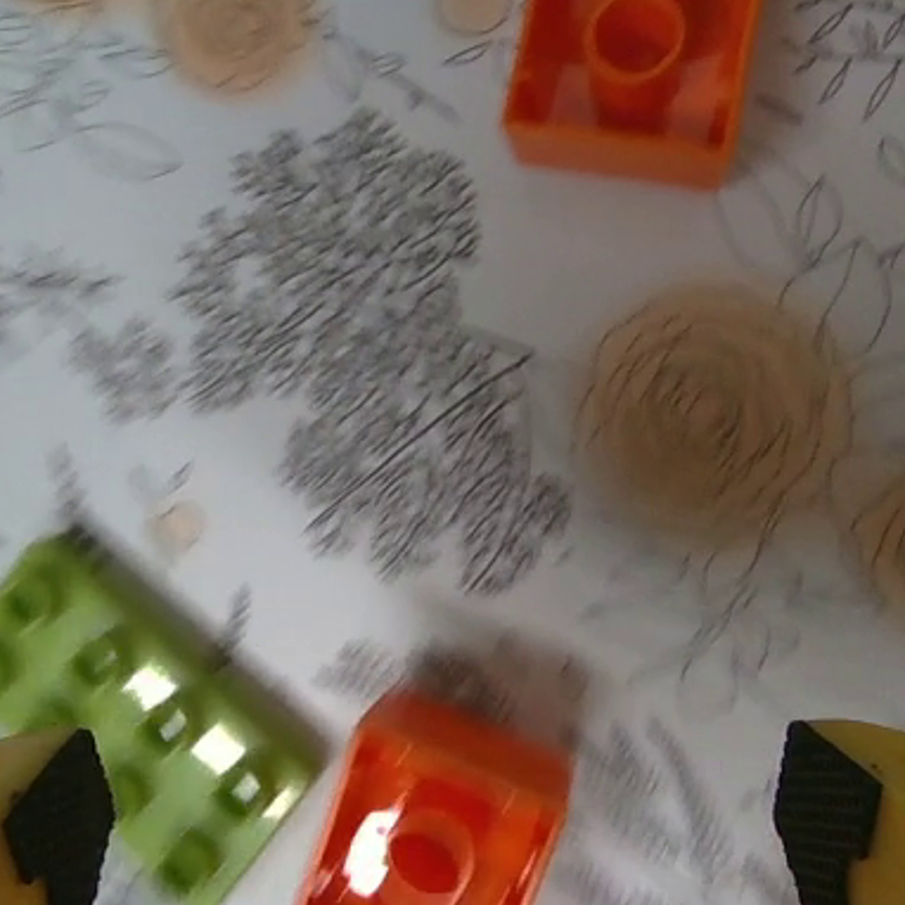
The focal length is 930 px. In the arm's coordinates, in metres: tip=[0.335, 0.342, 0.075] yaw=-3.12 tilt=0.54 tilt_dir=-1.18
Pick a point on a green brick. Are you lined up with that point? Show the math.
Green brick: pixel (76, 645)
Going straight down, the gripper lands at: (514, 658)
Error right in the picture: about -0.073 m
Error up in the picture: about 0.003 m
Picture right, in the arm's axes = (cos(yaw), sin(yaw)) = (cos(-3.12), sin(-3.12)) = (-1.000, -0.022)
Picture up, in the arm's axes = (-sin(yaw), cos(yaw)) = (0.022, -1.000)
Move = error right * picture right + error up * picture up = -0.073 * (-1.000, -0.022) + 0.003 * (0.022, -1.000) = (0.073, -0.001) m
Goal = tip + move = (0.335, 0.342) + (0.073, -0.001) = (0.408, 0.341) m
Distance to move = sqrt(0.073^2 + (-0.001)^2) = 0.073 m
Lined up (within 0.02 m)? 0.073 >= 0.02, so no
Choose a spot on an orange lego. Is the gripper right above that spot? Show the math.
Orange lego: pixel (628, 81)
Going straight down, the gripper lands at: (514, 658)
Error right in the picture: about 0.020 m
Error up in the picture: about 0.084 m
Picture right, in the arm's axes = (cos(yaw), sin(yaw)) = (cos(-3.12), sin(-3.12)) = (-1.000, -0.022)
Picture up, in the arm's axes = (-sin(yaw), cos(yaw)) = (0.022, -1.000)
Move = error right * picture right + error up * picture up = 0.020 * (-1.000, -0.022) + 0.084 * (0.022, -1.000) = (-0.018, -0.084) m
Goal = tip + move = (0.335, 0.342) + (-0.018, -0.084) = (0.317, 0.258) m
Distance to move = sqrt((-0.018)^2 + (-0.084)^2) = 0.086 m
Lined up (within 0.02 m)? 0.086 >= 0.02, so no
